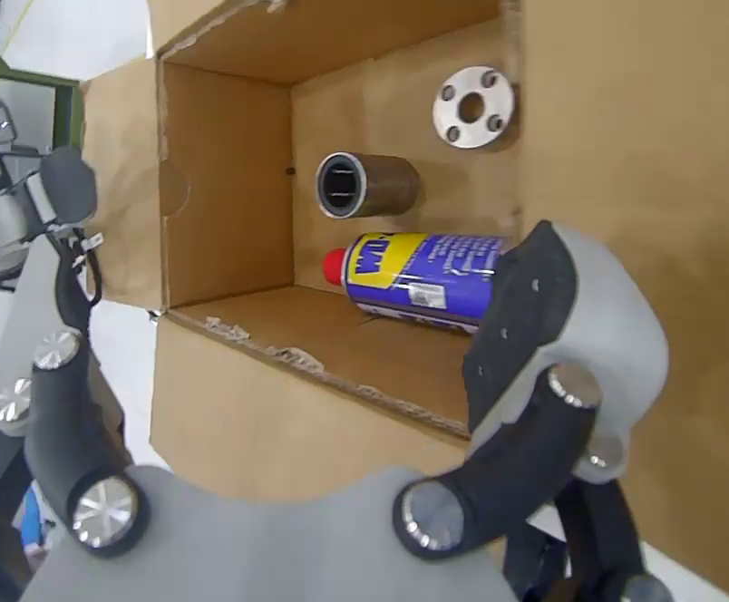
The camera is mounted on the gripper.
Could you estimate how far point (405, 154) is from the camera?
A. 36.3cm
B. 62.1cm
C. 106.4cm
A
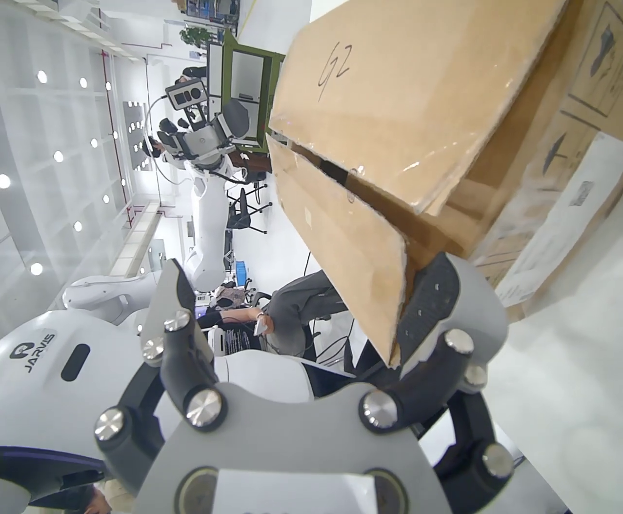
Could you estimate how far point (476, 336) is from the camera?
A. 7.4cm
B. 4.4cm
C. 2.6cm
A
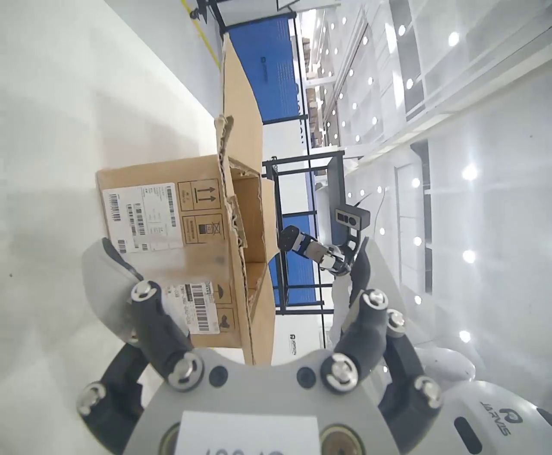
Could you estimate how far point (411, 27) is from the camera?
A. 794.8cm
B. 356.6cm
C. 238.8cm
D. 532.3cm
B
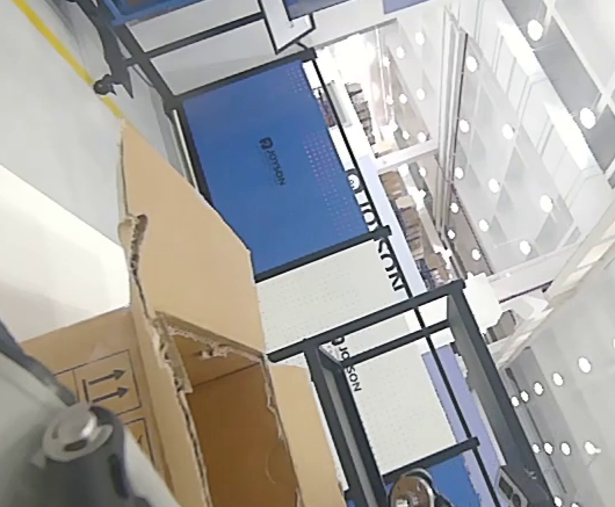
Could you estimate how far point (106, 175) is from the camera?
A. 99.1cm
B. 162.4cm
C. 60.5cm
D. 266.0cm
D
